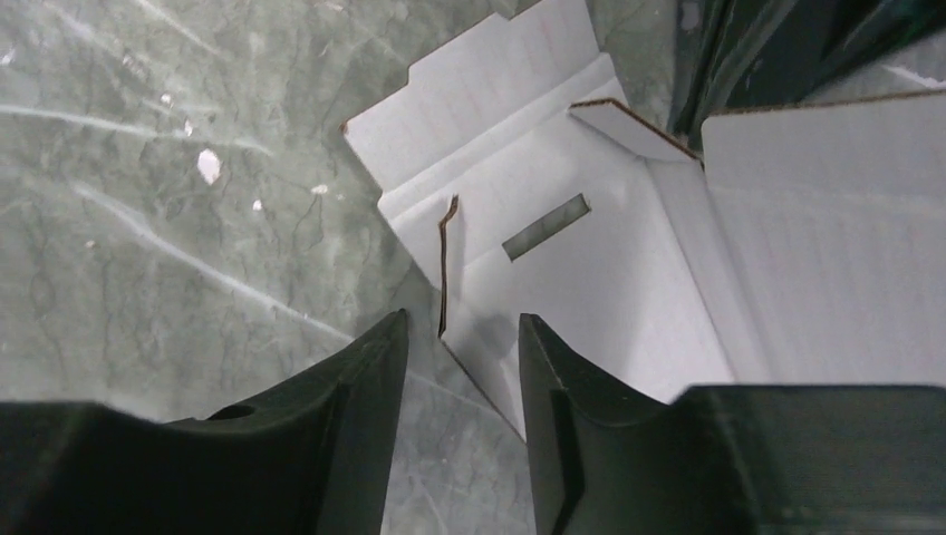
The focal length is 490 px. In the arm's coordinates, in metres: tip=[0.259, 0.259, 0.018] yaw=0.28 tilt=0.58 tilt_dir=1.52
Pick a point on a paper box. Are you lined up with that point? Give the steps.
Paper box: pixel (658, 266)
Where the gripper would land: (459, 316)
Offset right in the image ≈ 0.067 m
Offset up in the image ≈ 0.014 m
Image right, in the arm's axes = (cos(yaw), sin(yaw)) = (cos(0.28), sin(0.28)) = (0.961, 0.276)
Image up, in the arm's axes = (-sin(yaw), cos(yaw)) = (-0.276, 0.961)
Move = offset right · image right + offset up · image up = 0.067 · (0.961, 0.276) + 0.014 · (-0.276, 0.961) = (0.061, 0.032) m
Target = tip + move = (0.259, 0.259) + (0.061, 0.032) = (0.320, 0.291) m
Length of the move = √(0.061² + 0.032²) = 0.069 m
Lined up (within 0.02 m)? 0.069 ≥ 0.02, so no
